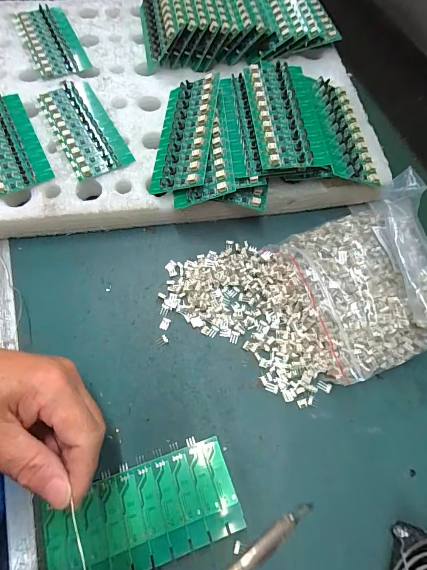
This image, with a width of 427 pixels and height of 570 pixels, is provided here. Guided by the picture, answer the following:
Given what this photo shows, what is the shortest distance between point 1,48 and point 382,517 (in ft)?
2.070

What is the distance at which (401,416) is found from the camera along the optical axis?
0.297m

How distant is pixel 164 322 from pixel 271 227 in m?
0.154

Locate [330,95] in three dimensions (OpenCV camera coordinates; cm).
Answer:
(12.6, -20.7, 36.8)

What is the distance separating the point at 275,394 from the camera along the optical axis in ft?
0.962

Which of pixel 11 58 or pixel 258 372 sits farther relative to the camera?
pixel 11 58

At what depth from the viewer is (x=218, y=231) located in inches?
14.03

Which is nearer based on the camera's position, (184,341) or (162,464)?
(162,464)

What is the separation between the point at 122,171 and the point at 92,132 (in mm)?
61

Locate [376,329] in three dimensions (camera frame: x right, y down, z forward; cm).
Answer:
(13.8, 3.7, 29.3)

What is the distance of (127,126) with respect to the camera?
0.364 metres

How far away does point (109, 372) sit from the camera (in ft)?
0.949

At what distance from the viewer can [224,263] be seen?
13.06 inches

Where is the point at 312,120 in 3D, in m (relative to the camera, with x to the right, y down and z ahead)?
(0.098, -0.165, 0.335)

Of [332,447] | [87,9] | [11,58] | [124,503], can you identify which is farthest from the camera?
[87,9]

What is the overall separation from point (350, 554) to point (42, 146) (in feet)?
1.496

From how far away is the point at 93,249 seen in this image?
1.107 feet

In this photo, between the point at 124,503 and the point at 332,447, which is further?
the point at 332,447

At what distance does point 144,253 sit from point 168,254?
0.084 feet

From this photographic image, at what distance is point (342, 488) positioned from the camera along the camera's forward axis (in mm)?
271

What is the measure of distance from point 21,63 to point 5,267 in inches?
10.51

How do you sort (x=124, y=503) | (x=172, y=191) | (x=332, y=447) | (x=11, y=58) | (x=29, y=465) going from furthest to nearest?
1. (x=11, y=58)
2. (x=172, y=191)
3. (x=332, y=447)
4. (x=124, y=503)
5. (x=29, y=465)

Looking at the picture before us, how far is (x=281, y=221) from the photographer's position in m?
0.366
